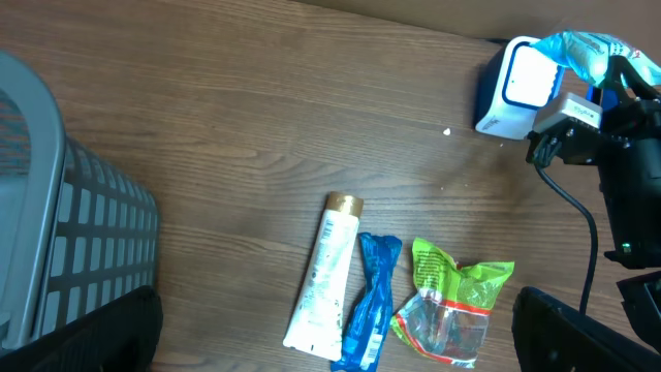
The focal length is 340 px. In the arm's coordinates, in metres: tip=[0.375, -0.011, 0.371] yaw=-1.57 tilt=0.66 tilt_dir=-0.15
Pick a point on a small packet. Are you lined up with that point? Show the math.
Small packet: pixel (439, 323)
Spot straight below the gripper: (299, 262)
Offset right in the picture ≈ 0.176 m
Offset up in the picture ≈ -0.073 m
Picture right, in the arm's axes = (cos(yaw), sin(yaw)) = (cos(-1.57), sin(-1.57)) = (0.001, -1.000)
Picture up, in the arm's axes = (-sin(yaw), cos(yaw)) = (1.000, 0.001)
Move = offset right × picture right + offset up × picture up = 0.176 × (0.001, -1.000) + (-0.073) × (1.000, 0.001) = (-0.073, -0.176) m
Target = tip + move = (0.375, -0.011) + (-0.073, -0.176) = (0.302, -0.187) m
Distance to move = √((-0.073)² + (-0.176)²) = 0.191 m
Lined up (within 0.02 m)? 0.191 ≥ 0.02, so no
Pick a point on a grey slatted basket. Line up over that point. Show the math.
Grey slatted basket: pixel (79, 213)
Spot straight below the gripper: (299, 262)
Offset right in the picture ≈ -0.168 m
Offset up in the picture ≈ 0.041 m
Picture right, in the arm's axes = (cos(yaw), sin(yaw)) = (cos(-1.57), sin(-1.57)) = (0.001, -1.000)
Picture up, in the arm's axes = (-sin(yaw), cos(yaw)) = (1.000, 0.001)
Move = offset right × picture right + offset up × picture up = -0.168 × (0.001, -1.000) + 0.041 × (1.000, 0.001) = (0.041, 0.168) m
Target = tip + move = (0.375, -0.011) + (0.041, 0.168) = (0.416, 0.157) m
Distance to move = √(0.041² + 0.168²) = 0.173 m
Lined up before moving (within 0.02 m)? 0.173 ≥ 0.02, so no
